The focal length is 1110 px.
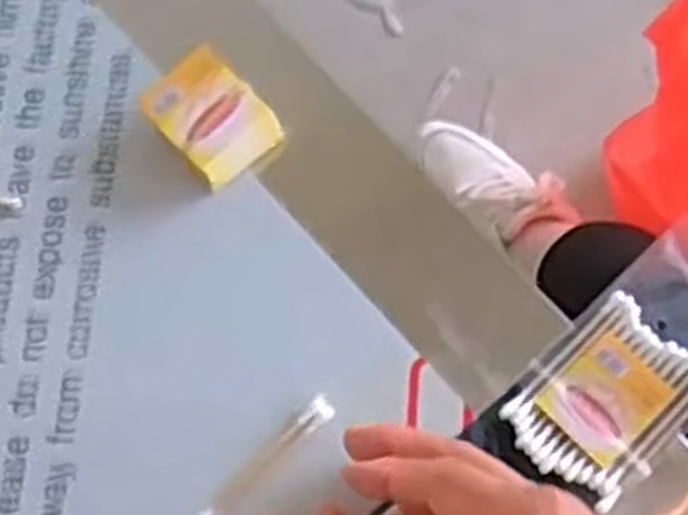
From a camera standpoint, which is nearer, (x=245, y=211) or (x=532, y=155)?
(x=245, y=211)

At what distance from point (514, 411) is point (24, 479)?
0.668 ft

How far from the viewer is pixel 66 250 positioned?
0.502 meters

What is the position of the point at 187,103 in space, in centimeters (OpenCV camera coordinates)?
(-6.6, -6.6, 49.5)

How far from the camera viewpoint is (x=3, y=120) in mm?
525

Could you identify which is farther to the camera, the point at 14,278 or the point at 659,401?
the point at 14,278

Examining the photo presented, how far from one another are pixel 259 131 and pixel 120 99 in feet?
0.240

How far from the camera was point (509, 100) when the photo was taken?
1.003 meters

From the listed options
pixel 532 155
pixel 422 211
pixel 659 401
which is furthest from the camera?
pixel 532 155

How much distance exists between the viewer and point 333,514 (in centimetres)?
43.8

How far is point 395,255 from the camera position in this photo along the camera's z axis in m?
0.487

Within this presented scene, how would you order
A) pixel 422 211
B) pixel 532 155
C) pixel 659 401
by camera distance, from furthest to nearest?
pixel 532 155 > pixel 422 211 > pixel 659 401

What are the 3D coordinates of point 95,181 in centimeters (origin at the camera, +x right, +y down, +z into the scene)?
(-10.9, -3.3, 51.0)

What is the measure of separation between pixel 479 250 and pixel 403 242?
3.4 cm

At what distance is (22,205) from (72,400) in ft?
0.304

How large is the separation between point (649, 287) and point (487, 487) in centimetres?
13.4

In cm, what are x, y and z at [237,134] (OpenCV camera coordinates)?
(-4.5, -5.2, 49.2)

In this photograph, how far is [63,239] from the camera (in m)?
0.504

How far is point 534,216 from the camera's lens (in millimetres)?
847

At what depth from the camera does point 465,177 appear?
91.0 cm

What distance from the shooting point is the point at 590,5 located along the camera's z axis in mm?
1028

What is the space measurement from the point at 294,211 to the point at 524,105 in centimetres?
54.8
